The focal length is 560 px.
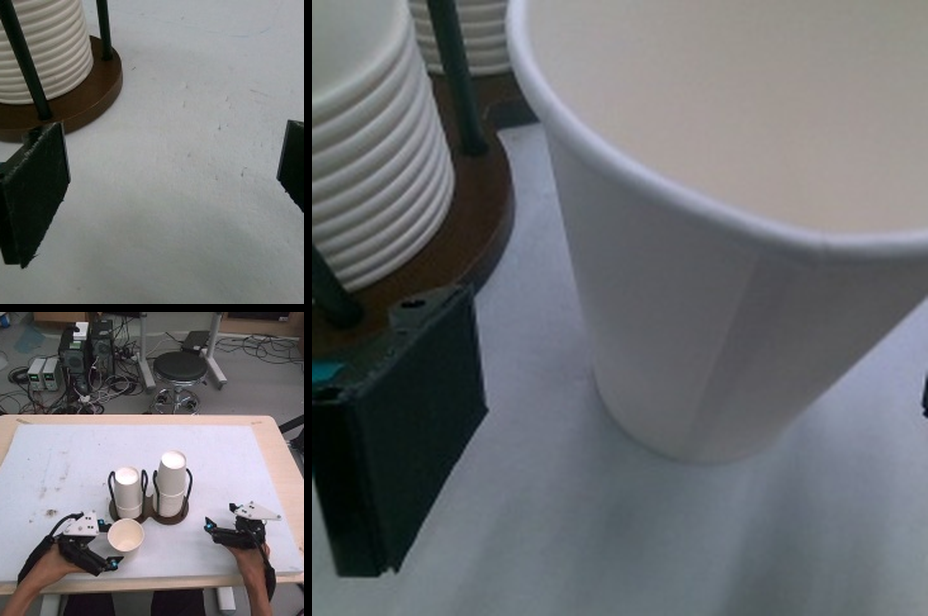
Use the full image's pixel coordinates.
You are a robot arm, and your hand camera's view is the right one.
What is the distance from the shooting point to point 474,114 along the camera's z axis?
0.157 m

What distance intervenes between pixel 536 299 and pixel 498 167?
0.041 meters

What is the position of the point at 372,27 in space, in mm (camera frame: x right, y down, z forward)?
(-48, -55, 111)

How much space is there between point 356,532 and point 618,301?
43 mm

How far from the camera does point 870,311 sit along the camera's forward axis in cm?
6.1

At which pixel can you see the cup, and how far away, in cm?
[777,242], 4.9 cm

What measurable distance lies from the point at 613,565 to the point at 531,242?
0.307 ft

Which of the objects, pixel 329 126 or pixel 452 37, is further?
pixel 452 37

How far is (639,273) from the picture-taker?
0.065m

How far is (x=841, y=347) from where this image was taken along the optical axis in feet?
0.234

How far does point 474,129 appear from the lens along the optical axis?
0.524ft

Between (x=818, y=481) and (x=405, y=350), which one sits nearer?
(x=405, y=350)

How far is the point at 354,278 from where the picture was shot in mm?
132

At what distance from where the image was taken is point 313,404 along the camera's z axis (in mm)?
65

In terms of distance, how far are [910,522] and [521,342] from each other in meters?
0.105

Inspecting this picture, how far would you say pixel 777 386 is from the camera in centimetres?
8.2

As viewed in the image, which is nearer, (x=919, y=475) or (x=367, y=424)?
(x=367, y=424)

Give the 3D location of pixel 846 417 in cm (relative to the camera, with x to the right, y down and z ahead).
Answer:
(5.9, 2.8, 14.0)
